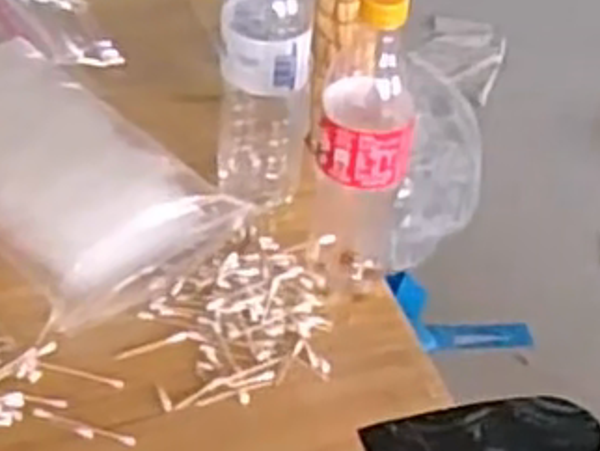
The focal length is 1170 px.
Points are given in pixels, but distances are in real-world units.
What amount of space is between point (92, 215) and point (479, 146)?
0.991 metres

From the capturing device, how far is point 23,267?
825mm

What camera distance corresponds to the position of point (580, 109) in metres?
1.760

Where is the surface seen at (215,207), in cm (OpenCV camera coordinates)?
(-6.4, -1.3, 87.5)

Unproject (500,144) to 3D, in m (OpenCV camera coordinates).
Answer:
(0.296, -0.119, 1.737)

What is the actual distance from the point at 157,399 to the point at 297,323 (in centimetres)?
11.5

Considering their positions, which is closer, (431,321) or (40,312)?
(40,312)

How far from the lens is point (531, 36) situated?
197.1 cm

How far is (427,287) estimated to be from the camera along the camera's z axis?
1.591m

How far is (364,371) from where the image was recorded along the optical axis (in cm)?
79.2

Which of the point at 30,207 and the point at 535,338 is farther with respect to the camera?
the point at 535,338

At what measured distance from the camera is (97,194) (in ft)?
2.789

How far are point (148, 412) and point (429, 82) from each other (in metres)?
1.160

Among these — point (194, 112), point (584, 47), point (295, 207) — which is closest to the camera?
point (295, 207)

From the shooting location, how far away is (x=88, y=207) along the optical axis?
2.759 ft

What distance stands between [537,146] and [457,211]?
0.186 meters

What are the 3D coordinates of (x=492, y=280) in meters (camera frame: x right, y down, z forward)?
(0.262, 0.075, 1.585)

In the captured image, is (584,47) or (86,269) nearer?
(86,269)

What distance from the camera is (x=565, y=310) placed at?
1544 millimetres

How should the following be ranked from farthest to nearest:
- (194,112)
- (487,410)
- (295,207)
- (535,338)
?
(535,338), (194,112), (295,207), (487,410)

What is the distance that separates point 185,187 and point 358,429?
238mm

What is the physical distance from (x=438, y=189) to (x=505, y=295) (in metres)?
0.186

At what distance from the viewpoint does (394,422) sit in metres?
0.764
